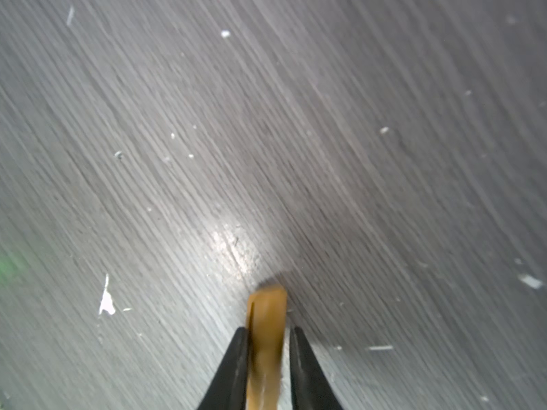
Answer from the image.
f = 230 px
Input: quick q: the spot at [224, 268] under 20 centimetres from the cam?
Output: yes
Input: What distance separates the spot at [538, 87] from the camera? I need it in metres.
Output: 0.075
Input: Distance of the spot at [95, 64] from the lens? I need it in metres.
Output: 0.098
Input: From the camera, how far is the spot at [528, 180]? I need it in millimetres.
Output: 79
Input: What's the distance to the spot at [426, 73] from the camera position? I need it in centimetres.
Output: 7.9
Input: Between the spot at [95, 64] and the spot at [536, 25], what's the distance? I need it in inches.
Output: 6.3
